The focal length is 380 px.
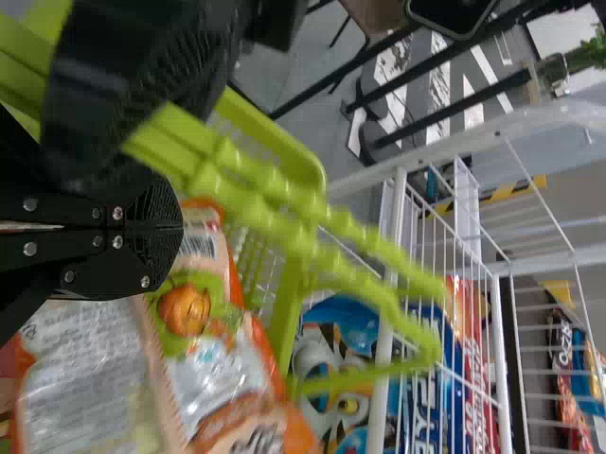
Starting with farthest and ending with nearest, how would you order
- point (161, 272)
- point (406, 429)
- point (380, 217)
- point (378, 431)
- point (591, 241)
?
point (380, 217)
point (591, 241)
point (406, 429)
point (378, 431)
point (161, 272)

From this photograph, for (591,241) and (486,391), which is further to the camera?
(591,241)

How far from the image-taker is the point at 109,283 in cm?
12.9

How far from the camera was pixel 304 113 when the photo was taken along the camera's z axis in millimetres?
1936

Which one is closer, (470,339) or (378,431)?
(378,431)

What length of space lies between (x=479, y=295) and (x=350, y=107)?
73.00 inches

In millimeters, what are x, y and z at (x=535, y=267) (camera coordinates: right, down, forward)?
(304, 57, 494)

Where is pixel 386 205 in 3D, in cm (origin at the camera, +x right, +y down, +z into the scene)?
(45.2, -10.9, 212.8)

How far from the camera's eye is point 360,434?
402 millimetres

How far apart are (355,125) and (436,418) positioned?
2.033 meters

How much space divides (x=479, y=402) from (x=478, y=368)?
37 millimetres

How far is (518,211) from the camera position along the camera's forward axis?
1898 mm

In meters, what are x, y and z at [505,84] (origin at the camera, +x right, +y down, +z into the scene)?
(0.983, -0.700, 1.838)

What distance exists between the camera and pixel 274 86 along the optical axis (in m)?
1.845

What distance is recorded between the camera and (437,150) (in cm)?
36.8

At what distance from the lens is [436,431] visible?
1.297 ft

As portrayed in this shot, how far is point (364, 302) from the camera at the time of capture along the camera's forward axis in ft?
1.576

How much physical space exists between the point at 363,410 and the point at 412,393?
57 mm

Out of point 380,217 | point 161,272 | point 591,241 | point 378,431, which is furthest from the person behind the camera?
point 380,217

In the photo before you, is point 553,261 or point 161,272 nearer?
point 161,272

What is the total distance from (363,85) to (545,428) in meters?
2.035

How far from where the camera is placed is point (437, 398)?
40.6 cm

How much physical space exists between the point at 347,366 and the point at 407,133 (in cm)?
196.6
